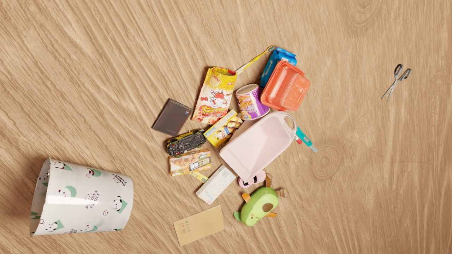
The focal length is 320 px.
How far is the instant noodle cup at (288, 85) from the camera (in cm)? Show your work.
Endpoints: (297, 67), (275, 109)
Actual size ≈ 16.1 cm
Size in the image = sqrt((297 - 275)^2 + (109 - 67)^2) = 47 px
Distance from the camera = focal length * actual size / size in the image = 320 * 16.1 / 47 = 109.6 cm
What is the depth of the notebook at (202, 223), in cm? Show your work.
Endpoints: (176, 234), (223, 217)
Actual size ≈ 21.3 cm
Size in the image = sqrt((223 - 176)^2 + (234 - 217)^2) = 50 px
Distance from the camera = focal length * actual size / size in the image = 320 * 21.3 / 50 = 136.3 cm
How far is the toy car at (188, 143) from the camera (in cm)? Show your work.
Endpoints: (166, 151), (204, 135)
Actual size ≈ 14.5 cm
Size in the image = sqrt((204 - 166)^2 + (151 - 135)^2) = 41 px
Distance from the camera = focal length * actual size / size in the image = 320 * 14.5 / 41 = 113.2 cm
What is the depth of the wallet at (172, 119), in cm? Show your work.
Endpoints: (181, 103), (163, 133)
Actual size ≈ 11.8 cm
Size in the image = sqrt((181 - 163)^2 + (133 - 103)^2) = 35 px
Distance from the camera = focal length * actual size / size in the image = 320 * 11.8 / 35 = 107.9 cm
